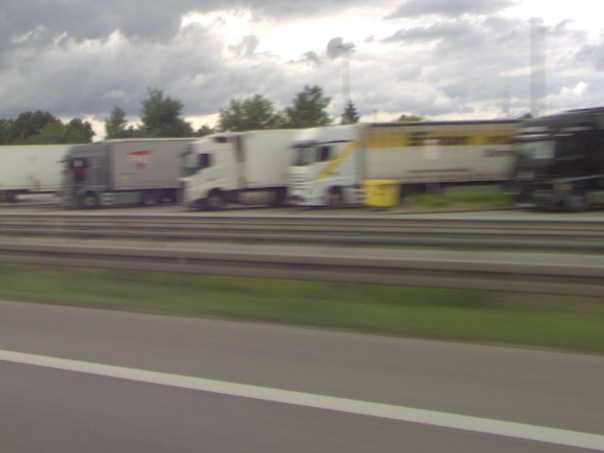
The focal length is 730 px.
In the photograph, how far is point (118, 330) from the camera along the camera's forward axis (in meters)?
7.94

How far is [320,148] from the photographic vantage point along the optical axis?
3523 centimetres

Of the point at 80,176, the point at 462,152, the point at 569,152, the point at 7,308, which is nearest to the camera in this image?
the point at 7,308

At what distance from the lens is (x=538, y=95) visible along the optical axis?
1452 inches

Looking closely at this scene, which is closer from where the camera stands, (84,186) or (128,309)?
(128,309)

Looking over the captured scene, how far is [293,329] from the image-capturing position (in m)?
8.33

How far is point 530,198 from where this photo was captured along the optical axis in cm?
3230

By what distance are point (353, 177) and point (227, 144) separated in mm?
6667

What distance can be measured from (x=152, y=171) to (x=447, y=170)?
16.6 m

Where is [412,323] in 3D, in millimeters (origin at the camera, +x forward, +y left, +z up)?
(8388, -1145, -994)

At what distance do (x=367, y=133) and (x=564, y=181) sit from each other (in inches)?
345

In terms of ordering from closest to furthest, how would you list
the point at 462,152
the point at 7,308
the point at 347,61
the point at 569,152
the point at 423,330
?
the point at 423,330
the point at 7,308
the point at 569,152
the point at 462,152
the point at 347,61

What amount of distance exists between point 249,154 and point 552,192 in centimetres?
1414

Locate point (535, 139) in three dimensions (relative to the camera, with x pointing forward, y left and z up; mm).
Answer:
(32155, -9233, 3446)

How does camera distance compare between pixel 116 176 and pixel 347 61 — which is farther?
pixel 347 61

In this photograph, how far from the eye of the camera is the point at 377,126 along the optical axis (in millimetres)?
36282

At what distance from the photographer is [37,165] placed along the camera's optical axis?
4701 cm

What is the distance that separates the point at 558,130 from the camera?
3155 centimetres

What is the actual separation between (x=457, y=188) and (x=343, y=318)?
99.8 ft

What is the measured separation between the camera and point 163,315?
892 cm

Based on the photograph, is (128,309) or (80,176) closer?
(128,309)

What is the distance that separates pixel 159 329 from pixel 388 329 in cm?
247

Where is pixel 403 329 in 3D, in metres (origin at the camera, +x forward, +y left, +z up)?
(8.24, -1.04, -1.05)
